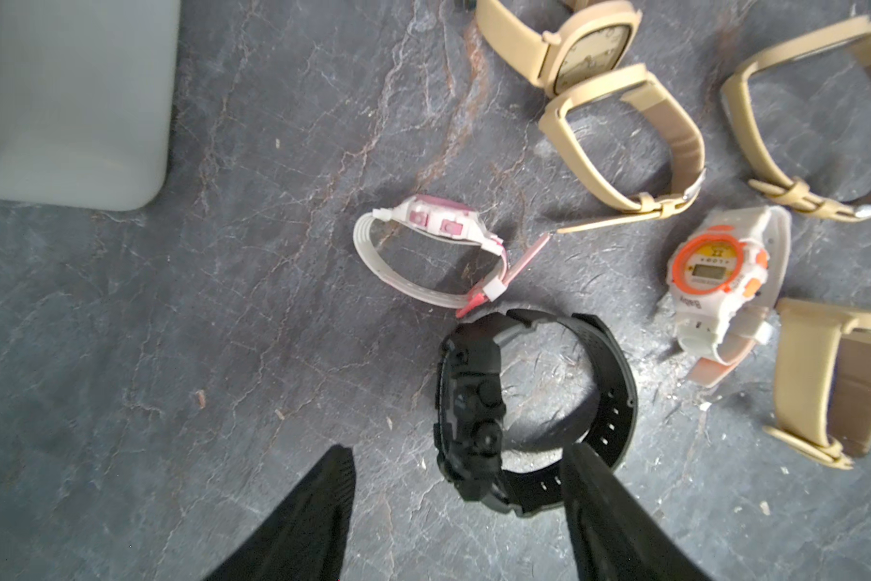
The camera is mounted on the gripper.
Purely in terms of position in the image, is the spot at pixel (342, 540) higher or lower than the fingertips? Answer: Lower
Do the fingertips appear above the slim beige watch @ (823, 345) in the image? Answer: No
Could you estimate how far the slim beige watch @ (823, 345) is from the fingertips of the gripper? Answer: 0.143 m
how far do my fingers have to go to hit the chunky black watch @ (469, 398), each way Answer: Right 0.005 m, up 0.010 m and forward 0.014 m
